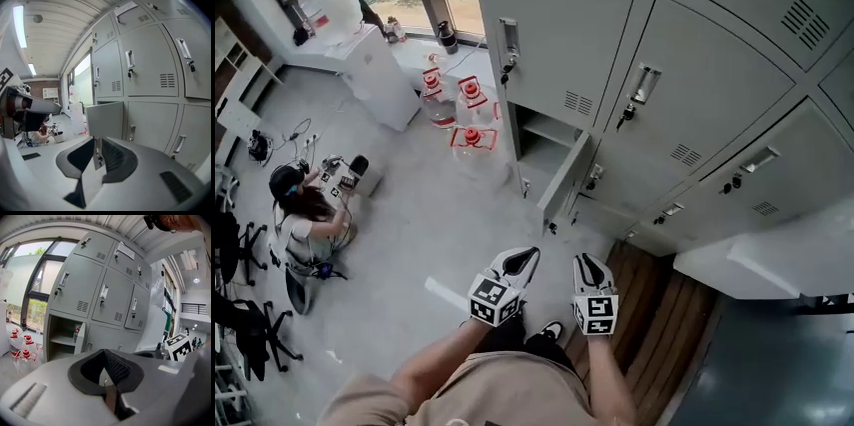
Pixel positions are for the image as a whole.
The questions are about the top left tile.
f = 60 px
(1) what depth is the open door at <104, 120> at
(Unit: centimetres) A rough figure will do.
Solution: About 29 centimetres
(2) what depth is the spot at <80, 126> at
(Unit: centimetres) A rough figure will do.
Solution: About 162 centimetres
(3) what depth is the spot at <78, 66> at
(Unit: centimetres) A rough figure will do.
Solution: About 237 centimetres
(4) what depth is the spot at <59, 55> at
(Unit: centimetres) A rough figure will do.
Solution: About 179 centimetres
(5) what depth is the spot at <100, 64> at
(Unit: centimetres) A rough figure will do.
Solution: About 47 centimetres
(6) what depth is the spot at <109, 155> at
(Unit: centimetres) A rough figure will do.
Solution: About 8 centimetres
